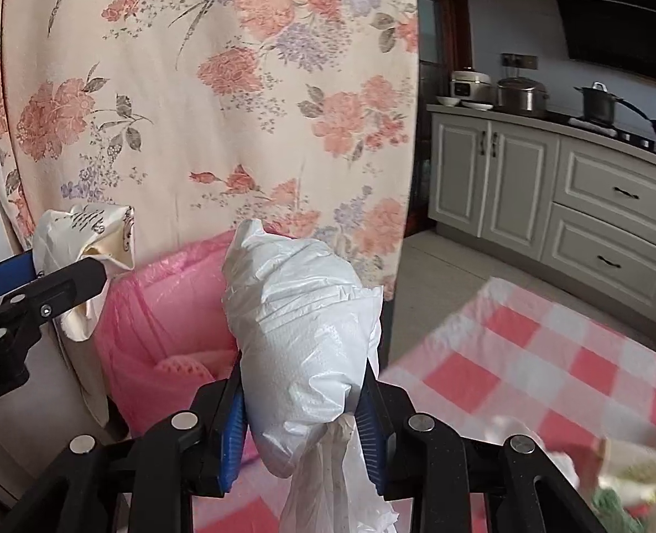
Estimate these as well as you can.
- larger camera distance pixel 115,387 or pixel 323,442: pixel 115,387
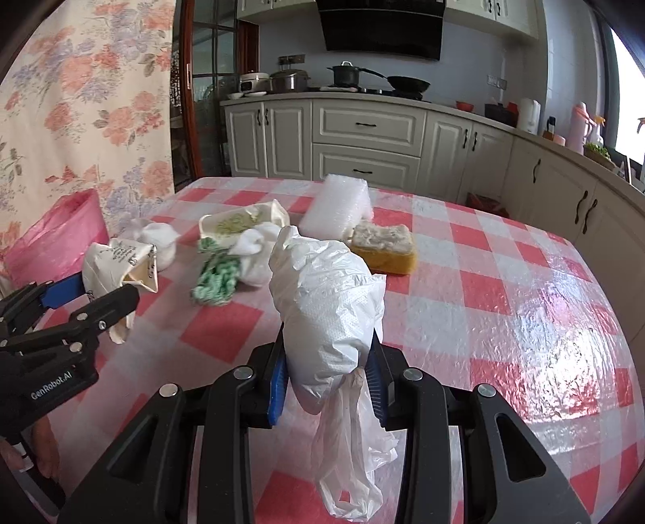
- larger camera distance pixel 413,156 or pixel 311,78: pixel 311,78
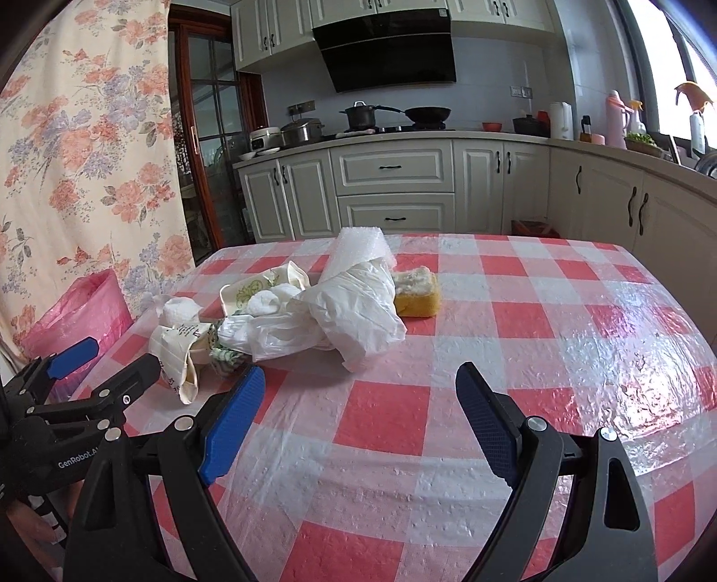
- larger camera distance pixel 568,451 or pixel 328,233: pixel 328,233
